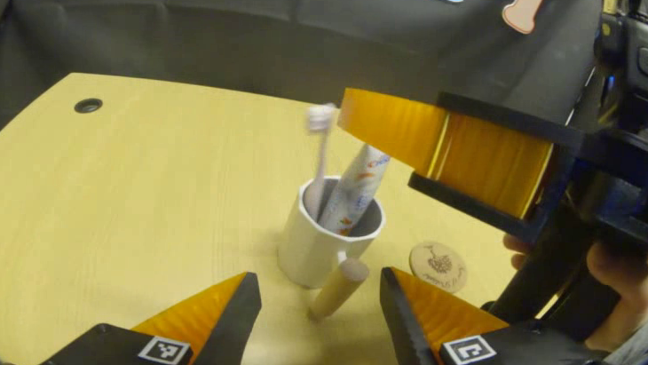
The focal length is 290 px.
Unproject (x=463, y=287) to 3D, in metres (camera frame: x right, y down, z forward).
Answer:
(0.198, 0.174, 0.347)

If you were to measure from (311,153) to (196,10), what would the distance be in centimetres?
41.7

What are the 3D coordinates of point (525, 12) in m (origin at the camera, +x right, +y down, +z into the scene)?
(0.535, -0.488, 0.472)

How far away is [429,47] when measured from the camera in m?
0.605

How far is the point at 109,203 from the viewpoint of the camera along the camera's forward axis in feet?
0.879

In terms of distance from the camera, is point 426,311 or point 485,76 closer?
point 426,311

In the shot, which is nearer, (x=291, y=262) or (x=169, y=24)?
(x=291, y=262)

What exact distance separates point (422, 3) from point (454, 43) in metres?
0.155

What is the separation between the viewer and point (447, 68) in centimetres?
65.3

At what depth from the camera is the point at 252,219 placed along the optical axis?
33.6cm

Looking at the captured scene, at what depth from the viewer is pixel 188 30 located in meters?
0.468

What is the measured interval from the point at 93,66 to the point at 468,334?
2.606 ft

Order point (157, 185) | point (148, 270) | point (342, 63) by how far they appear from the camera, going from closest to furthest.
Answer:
point (148, 270) → point (157, 185) → point (342, 63)

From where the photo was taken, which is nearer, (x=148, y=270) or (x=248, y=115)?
(x=148, y=270)

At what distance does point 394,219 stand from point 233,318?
0.351 m

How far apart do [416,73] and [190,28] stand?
55.9 centimetres

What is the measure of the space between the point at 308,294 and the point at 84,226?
26.6 cm

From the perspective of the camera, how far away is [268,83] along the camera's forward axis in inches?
23.85

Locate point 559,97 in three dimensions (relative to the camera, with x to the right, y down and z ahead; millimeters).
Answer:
(661, -250, 554)

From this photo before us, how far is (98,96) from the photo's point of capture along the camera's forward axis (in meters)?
0.409

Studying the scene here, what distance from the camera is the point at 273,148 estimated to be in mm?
465

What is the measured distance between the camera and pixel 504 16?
1.648 ft

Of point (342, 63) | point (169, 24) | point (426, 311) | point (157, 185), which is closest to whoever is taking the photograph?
point (426, 311)
